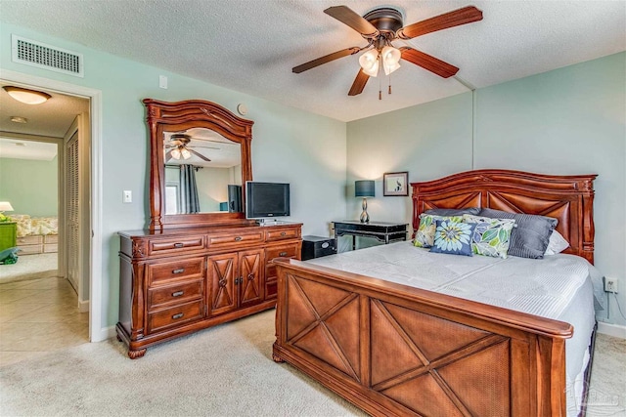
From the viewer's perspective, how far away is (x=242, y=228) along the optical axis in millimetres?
3057

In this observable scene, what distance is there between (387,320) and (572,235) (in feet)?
7.69

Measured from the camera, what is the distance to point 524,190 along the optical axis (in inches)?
121

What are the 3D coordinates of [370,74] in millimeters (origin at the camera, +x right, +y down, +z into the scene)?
(421, -987, 2244)

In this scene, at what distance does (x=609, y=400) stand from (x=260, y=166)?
3.57m

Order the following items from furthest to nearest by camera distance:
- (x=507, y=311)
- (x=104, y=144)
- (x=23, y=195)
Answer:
1. (x=23, y=195)
2. (x=104, y=144)
3. (x=507, y=311)

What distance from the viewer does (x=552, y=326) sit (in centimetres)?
107

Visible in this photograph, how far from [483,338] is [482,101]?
312 centimetres

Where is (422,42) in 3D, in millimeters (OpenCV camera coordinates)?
(898, -1369, 2510)

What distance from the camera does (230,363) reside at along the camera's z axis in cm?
227

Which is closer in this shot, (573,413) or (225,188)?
(573,413)

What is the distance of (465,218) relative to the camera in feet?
9.47

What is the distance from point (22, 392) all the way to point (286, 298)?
1750mm

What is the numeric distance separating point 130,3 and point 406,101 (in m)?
3.09

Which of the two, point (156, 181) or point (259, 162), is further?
point (259, 162)

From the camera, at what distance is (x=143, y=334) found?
239 cm

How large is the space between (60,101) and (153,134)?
1324 mm

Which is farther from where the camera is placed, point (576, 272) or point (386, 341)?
point (576, 272)

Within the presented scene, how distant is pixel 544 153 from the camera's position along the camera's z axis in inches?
122

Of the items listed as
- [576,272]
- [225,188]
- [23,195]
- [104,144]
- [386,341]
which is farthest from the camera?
[23,195]

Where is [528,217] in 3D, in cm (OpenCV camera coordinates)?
(197, 8, 279)

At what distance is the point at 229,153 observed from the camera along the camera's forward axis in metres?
3.48

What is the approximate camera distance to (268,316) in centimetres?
317
